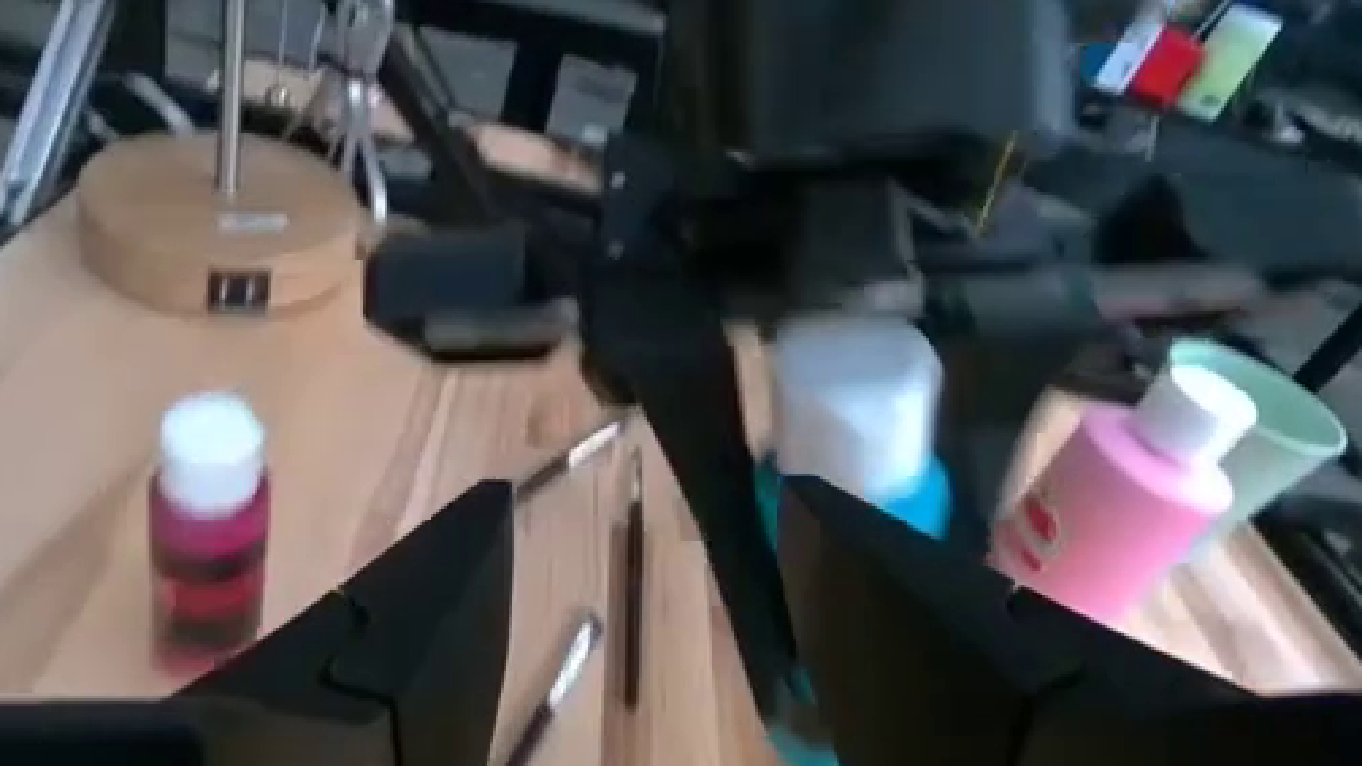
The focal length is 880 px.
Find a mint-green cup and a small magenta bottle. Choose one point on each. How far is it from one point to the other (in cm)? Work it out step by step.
Mint-green cup: pixel (1298, 437), depth: about 42.7 cm
Small magenta bottle: pixel (215, 477), depth: about 23.9 cm
Difference across the image: about 45.4 cm
Depth difference = 42.7 - 23.9 = 18.8 cm
Straight-line distance = sqrt(difference across the image^2 + depth difference^2) = sqrt(45.4^2 + 18.8^2) = 49.1 cm
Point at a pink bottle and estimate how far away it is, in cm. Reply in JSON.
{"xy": [1130, 493], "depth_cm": 28.1}
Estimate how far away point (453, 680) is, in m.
0.073
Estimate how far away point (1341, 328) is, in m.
2.676
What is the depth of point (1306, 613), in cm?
47.5
